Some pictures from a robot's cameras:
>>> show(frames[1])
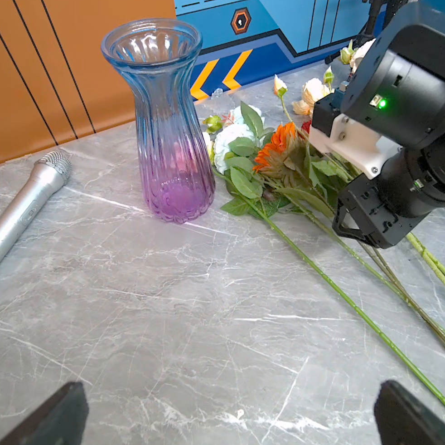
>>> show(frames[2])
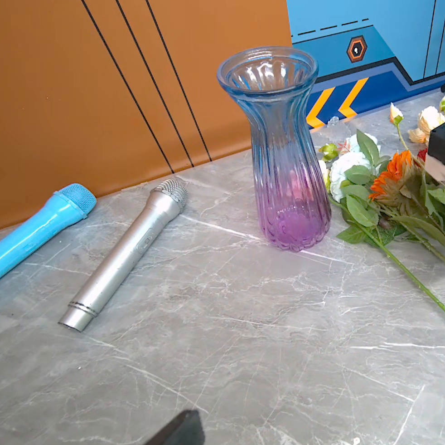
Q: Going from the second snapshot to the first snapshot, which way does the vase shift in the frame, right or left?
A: left
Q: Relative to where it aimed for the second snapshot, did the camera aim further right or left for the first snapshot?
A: right
